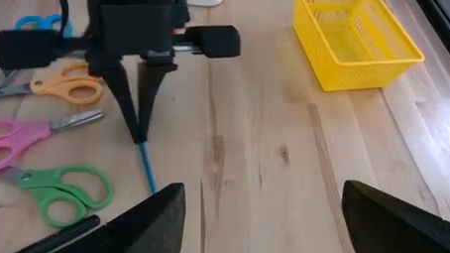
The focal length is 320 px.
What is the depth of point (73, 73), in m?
0.341
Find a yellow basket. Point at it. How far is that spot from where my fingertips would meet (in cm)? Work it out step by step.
Where the fingertips would meet: at (272, 199), depth ≈ 10.9 cm
Yellow basket: at (360, 48), depth ≈ 43.6 cm
Forward = object depth − fingertip depth = 43.6 − 10.9 = 32.7 cm
Right of the fingertips ≈ 15.0 cm
Down from the fingertips ≈ -14.8 cm
Total distance = √(forward² + right² + down²) = √(32.7² + 15.0² + (-14.8)²) = 38.9 cm
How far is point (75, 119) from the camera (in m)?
0.308
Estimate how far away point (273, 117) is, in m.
0.351
